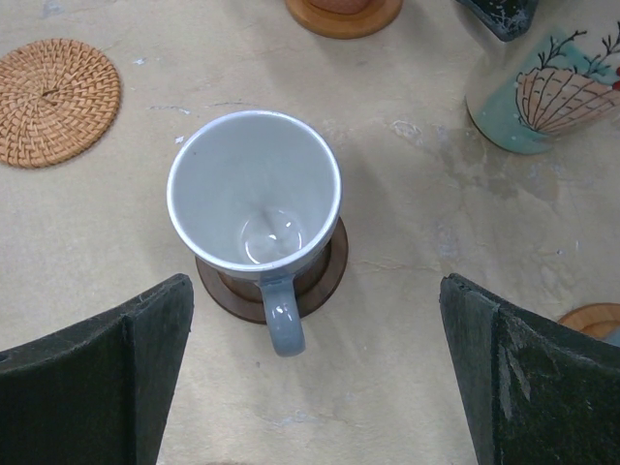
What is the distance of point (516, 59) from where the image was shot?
0.213 meters

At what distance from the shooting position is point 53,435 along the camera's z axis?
0.237 feet

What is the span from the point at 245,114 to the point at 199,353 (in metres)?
0.137

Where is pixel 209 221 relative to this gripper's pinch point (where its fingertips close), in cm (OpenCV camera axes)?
(-5.0, -2.3, 5.1)

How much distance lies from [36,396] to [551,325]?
10.5cm

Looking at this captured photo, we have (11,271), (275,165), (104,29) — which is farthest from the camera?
(104,29)

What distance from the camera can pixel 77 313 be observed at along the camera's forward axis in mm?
244

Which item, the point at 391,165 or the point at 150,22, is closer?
the point at 391,165

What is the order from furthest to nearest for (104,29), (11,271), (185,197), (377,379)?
(104,29) → (11,271) → (377,379) → (185,197)

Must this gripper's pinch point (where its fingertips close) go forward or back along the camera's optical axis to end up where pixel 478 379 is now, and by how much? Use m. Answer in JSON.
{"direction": "back", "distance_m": 0.036}

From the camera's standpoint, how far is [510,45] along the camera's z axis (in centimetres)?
21.4

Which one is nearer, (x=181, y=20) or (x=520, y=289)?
(x=520, y=289)

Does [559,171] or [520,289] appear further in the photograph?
[559,171]

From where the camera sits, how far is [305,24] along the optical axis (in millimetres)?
304

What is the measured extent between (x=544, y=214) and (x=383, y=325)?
0.126 m

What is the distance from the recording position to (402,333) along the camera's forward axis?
0.783 feet

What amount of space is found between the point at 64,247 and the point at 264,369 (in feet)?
0.468

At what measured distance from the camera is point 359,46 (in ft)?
0.990

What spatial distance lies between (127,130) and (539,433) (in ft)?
0.926

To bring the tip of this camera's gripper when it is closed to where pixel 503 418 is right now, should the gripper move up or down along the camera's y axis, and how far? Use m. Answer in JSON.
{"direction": "down", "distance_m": 0.027}

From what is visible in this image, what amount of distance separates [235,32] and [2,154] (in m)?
0.175

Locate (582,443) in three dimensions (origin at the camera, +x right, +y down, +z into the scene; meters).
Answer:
(0.046, 0.035, 0.068)

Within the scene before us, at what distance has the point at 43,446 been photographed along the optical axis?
0.229 feet

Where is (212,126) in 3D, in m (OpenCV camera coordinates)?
(-0.040, -0.043, 0.173)

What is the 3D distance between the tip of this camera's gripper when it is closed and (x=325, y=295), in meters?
0.093

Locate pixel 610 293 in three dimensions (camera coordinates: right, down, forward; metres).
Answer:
(0.180, 0.036, 0.244)

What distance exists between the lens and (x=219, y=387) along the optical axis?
0.757 ft
